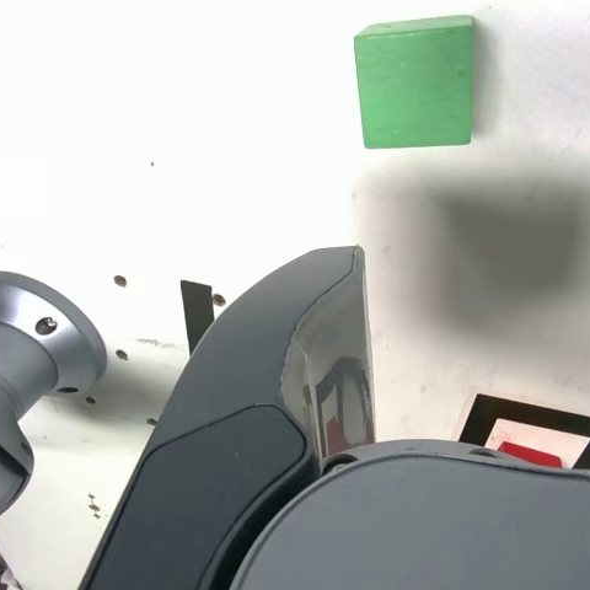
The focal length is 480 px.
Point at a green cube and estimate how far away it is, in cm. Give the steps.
Location: (417, 82)
Endpoints: (358, 87), (476, 78)
Size in the image = √((476 − 358)² + (87 − 78)²) = 118 px
Real size ≈ 4.1 cm
Depth = focal length × real size / size in the image = 480 × 4.1 / 118 = 16.7 cm
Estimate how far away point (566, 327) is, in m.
0.261
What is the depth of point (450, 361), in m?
0.289
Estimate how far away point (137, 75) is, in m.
0.221
